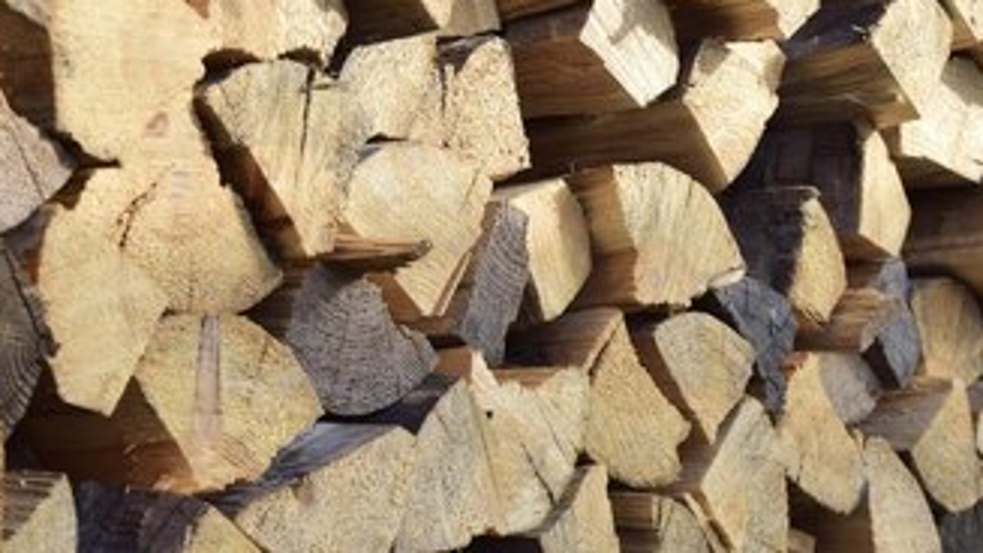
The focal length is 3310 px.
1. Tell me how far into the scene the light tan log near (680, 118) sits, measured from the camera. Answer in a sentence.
Looking through the camera, the light tan log near (680, 118) is about 225 cm away.
